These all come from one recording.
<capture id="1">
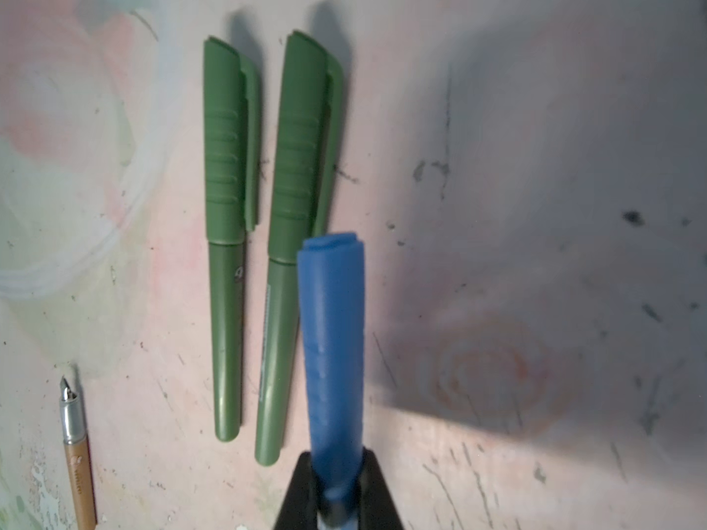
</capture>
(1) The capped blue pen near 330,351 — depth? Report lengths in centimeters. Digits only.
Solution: 6.9
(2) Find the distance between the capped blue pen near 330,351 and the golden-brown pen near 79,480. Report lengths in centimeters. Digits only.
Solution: 25.6
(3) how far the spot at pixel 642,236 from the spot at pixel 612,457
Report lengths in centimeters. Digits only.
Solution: 5.2
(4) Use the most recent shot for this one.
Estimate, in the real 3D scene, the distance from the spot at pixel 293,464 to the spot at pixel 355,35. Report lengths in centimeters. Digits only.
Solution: 14.3
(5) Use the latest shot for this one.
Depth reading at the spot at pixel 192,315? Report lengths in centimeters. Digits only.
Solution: 14.2
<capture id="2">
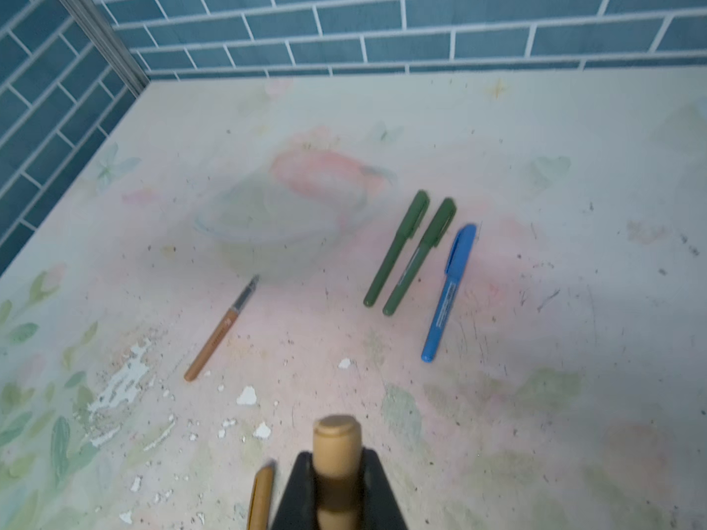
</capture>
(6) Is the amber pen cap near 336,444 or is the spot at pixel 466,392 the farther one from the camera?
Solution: spot at pixel 466,392
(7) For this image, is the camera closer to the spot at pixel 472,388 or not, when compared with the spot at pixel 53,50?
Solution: Yes
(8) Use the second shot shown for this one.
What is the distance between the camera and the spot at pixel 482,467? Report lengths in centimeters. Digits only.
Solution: 25.4
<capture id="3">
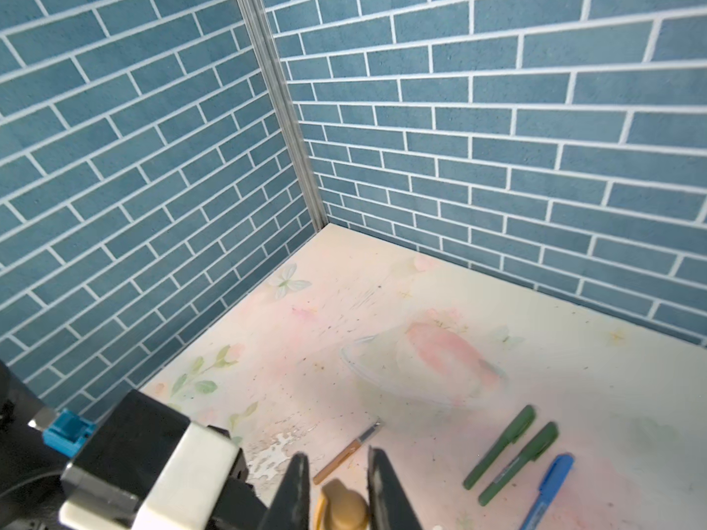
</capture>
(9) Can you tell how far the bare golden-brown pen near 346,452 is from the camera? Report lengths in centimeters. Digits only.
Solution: 47.0
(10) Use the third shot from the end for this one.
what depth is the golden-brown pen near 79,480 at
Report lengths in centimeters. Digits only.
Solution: 20.8
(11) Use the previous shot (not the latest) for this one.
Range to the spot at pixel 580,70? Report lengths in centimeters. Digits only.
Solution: 43.1
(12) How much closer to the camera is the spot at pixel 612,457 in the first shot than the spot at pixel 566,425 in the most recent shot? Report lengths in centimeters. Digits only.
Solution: 36.4
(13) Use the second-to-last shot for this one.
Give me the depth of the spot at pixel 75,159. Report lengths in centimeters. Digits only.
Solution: 60.3
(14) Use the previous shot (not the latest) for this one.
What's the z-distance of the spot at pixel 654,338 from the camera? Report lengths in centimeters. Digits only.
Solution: 27.6
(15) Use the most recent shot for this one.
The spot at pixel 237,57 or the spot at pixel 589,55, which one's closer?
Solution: spot at pixel 589,55
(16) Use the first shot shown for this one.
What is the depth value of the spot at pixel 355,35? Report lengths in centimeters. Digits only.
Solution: 9.3
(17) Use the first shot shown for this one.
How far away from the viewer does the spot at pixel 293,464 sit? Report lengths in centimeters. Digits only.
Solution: 13.3
